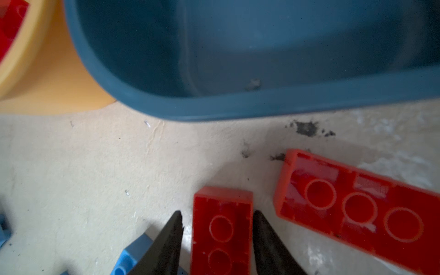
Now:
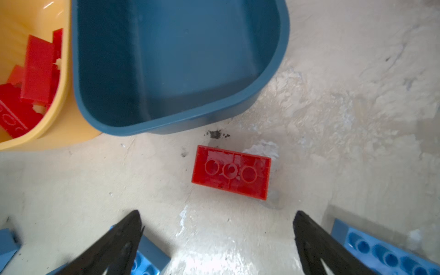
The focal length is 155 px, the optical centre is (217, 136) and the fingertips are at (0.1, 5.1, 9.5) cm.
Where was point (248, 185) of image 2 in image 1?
[401, 245]
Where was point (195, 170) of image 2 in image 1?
[284, 193]
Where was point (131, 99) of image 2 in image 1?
[169, 49]
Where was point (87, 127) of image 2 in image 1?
[94, 87]
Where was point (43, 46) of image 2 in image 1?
out of view
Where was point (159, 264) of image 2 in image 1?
out of view
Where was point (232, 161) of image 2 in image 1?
[366, 191]
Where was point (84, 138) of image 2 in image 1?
[91, 105]
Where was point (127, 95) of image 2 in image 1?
[165, 42]
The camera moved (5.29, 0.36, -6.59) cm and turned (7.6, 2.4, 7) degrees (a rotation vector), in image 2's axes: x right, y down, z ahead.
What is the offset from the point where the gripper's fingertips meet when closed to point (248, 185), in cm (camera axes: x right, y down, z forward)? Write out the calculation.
Same point in image 1: (401, 245)
Lens distortion: small
Without the rotation = (401, 245) rotated by (-7.6, -2.4, -7) degrees = (416, 247)
Disparity in x = 416 - 248 = 168 px
Pixels from centre = 416 - 217 = 199 px
Depth = (focal length * move right - pixels from centre * move ahead) / disparity = (155 * 5.29 - 199 * (-6.59)) / 168 = (819.95 - (-1311.41)) / 168 = 2131.36 / 168 = 12.7 cm
Right of the camera ≈ 2.6 cm
Down from the camera ≈ 3.7 cm
Offset = (right, down, depth) - fingertips = (2.6, 3.7, 12.7) - (0.1, 5.1, 9.5) = (2.5, -1.4, 3.2) cm
Would closing now pinch that exact spot? no
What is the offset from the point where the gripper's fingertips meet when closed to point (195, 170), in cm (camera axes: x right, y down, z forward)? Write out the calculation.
Same point in image 1: (284, 193)
Lens distortion: small
Without the rotation = (284, 193) rotated by (-7.6, -2.4, -7) degrees = (288, 208)
Disparity in x = 288 - 195 = 93 px
Pixels from centre = 288 - 217 = 71 px
Depth = (focal length * move right - pixels from centre * move ahead) / disparity = (155 * 5.29 - 71 * (-6.59)) / 93 = (819.95 - (-467.89)) / 93 = 1287.84 / 93 = 13.8 cm
Right of the camera ≈ -1.9 cm
Down from the camera ≈ 2.9 cm
Offset = (right, down, depth) - fingertips = (-1.9, 2.9, 13.8) - (0.1, 5.1, 9.5) = (-2.0, -2.2, 4.3) cm
Would closing now pinch that exact spot? no
